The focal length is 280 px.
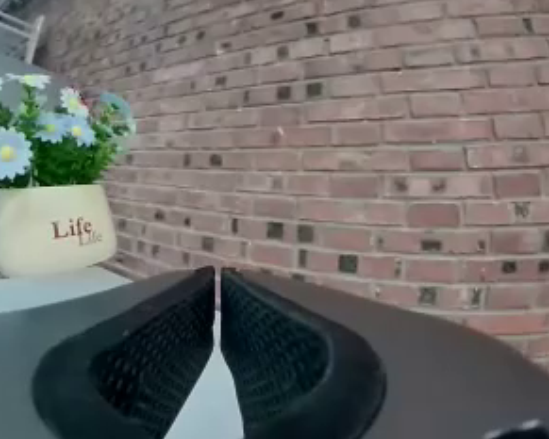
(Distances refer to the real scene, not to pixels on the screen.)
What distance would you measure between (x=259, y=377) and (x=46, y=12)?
226.3 centimetres

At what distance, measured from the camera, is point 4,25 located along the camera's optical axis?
34.03 inches

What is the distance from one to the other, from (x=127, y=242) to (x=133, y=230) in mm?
49

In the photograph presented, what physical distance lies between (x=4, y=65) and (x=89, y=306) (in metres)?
1.217

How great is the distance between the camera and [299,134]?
0.681m

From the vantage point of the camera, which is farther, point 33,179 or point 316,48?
point 316,48

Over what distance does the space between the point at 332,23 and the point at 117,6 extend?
0.979m

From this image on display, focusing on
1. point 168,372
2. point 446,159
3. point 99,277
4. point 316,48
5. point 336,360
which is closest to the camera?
point 336,360

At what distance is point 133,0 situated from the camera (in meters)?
0.851

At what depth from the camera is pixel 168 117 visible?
818 mm

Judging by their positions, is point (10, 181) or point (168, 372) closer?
point (168, 372)

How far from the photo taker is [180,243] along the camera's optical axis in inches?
32.70

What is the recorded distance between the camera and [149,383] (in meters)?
0.079

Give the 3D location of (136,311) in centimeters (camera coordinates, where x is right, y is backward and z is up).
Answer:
(-3.8, -7.8, -2.8)

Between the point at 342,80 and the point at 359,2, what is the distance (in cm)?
21.9

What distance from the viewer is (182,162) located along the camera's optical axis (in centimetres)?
80.8

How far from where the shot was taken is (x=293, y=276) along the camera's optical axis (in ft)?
2.356

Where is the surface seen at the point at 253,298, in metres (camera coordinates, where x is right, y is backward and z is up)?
(-0.007, -0.100, -0.027)

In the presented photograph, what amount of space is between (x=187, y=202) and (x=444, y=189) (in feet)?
2.142

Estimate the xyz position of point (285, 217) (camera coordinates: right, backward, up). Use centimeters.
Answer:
(2.8, -71.3, 0.4)

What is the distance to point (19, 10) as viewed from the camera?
1.353 m

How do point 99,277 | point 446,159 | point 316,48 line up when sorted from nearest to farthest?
point 446,159
point 316,48
point 99,277

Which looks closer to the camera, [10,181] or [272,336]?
[272,336]
